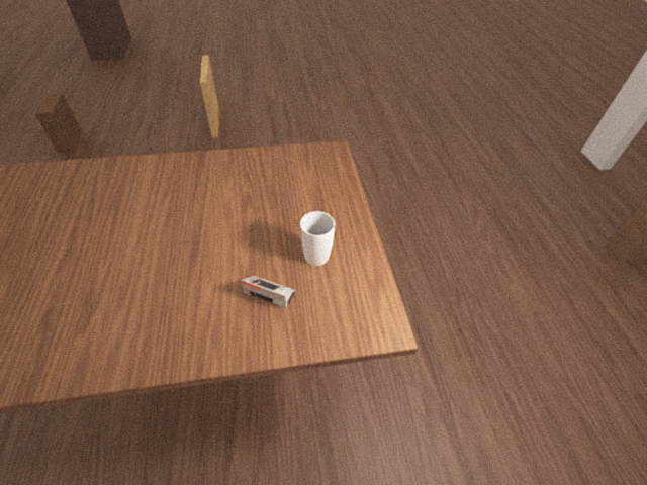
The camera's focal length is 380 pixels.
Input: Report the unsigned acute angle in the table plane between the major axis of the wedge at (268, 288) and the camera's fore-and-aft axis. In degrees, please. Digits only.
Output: 71
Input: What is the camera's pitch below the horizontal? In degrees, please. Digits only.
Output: 49
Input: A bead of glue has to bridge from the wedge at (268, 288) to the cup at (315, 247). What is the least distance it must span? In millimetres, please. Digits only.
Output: 88
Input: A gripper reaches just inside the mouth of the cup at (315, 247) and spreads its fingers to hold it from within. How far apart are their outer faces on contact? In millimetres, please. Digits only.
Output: 77
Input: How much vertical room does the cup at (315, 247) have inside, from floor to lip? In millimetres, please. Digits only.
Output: 118
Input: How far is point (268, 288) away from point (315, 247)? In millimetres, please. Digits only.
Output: 149
